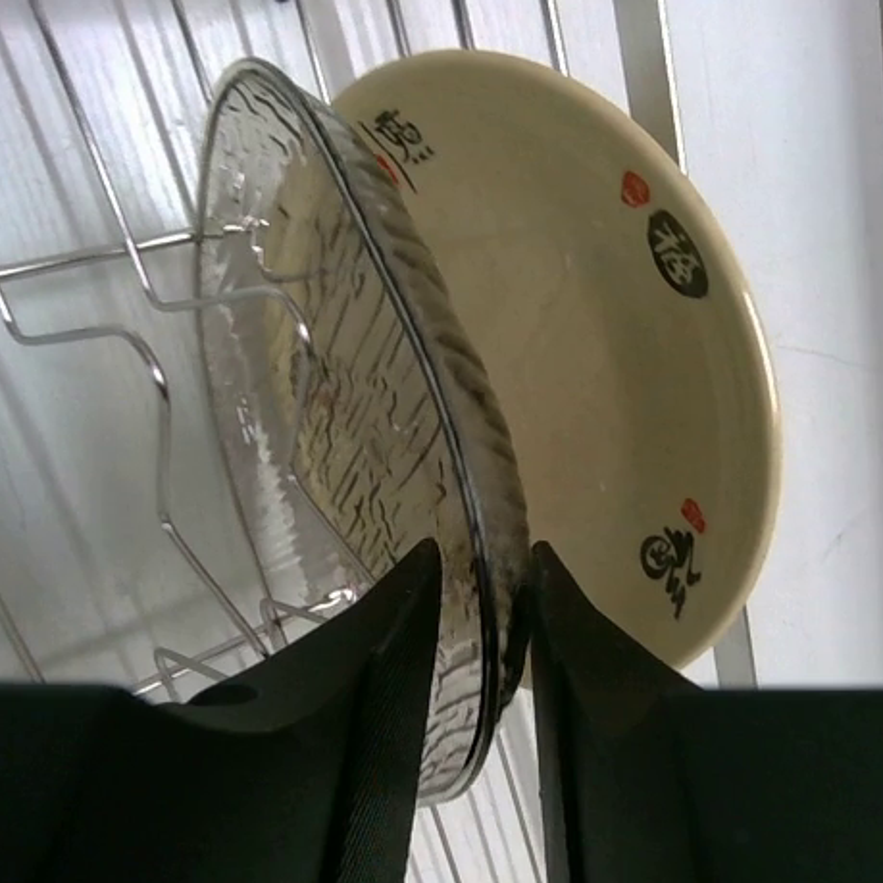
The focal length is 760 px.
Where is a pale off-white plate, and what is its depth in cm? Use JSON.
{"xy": [603, 302], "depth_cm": 15.5}
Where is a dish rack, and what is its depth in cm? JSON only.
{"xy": [60, 562], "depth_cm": 20.7}
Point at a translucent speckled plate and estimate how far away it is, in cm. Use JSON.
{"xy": [403, 456], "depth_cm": 15.0}
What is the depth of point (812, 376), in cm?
37.8
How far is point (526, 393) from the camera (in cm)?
17.4
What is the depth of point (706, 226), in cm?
12.7
